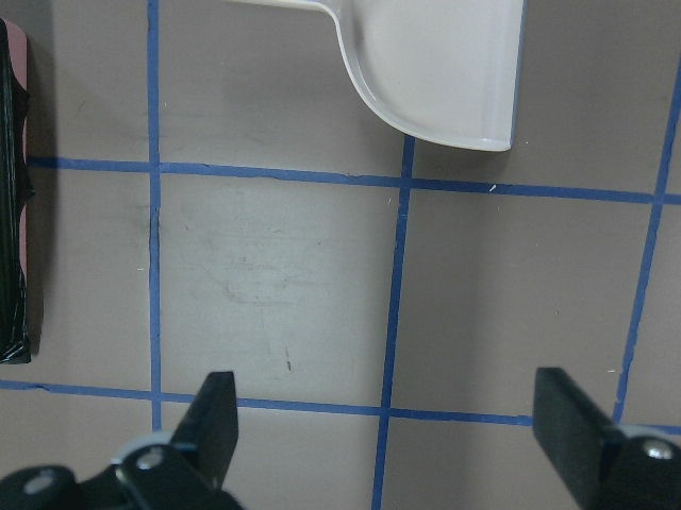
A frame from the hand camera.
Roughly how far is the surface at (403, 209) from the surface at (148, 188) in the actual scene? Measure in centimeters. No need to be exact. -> 24
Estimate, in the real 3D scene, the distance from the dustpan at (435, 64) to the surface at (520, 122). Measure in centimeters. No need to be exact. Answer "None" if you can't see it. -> 10
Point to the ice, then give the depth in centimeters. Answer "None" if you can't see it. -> None
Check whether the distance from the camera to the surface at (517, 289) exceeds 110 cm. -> no
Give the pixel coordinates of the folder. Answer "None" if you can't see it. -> None
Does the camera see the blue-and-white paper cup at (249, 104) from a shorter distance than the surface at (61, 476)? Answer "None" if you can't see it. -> None
